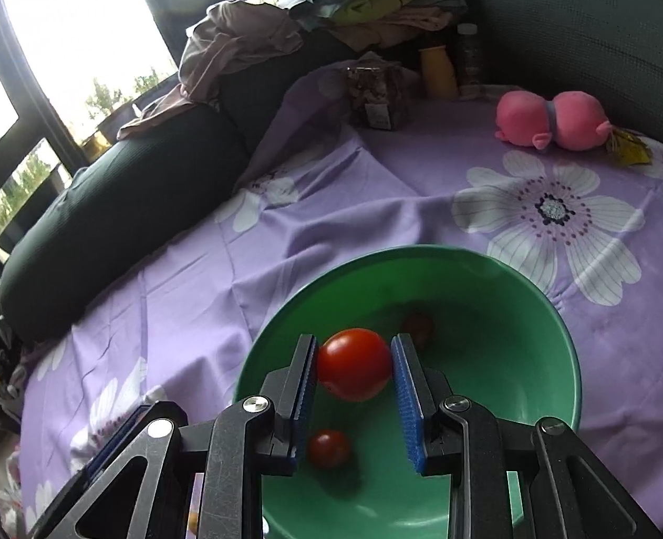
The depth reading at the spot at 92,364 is 39.2 centimeters.
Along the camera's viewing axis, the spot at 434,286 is 23.1 centimeters out.
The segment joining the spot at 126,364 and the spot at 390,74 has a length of 58.9 centimeters.
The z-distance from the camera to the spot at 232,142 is 56.2 centimeters.
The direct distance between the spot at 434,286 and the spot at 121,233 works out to 57.6 centimeters.
